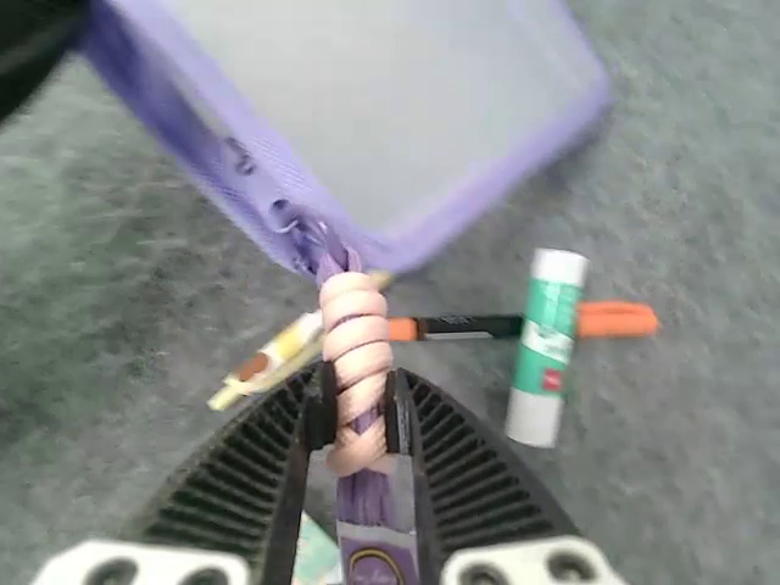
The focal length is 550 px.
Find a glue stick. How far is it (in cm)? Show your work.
Position in the image: (556, 268)
Endpoints: (529, 444), (561, 252)
Span in the image = √((561 - 529)² + (444 - 252)²) = 195 px
True span ≈ 8.2 cm
Depth = focal length × true span / span in the image = 550 × 8.2 / 195 = 23.1 cm
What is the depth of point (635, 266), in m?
0.278
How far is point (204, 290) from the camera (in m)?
0.238
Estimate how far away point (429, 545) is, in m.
0.082
